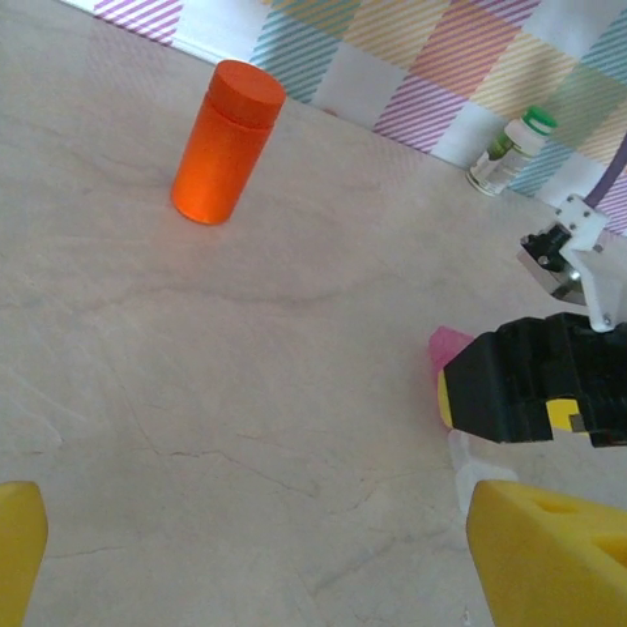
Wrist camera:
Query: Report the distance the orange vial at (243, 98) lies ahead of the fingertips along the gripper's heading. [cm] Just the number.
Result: 28.5
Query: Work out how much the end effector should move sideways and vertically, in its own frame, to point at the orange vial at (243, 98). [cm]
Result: left: 0.6, up: 5.4
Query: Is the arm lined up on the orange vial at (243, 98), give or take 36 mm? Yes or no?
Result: no
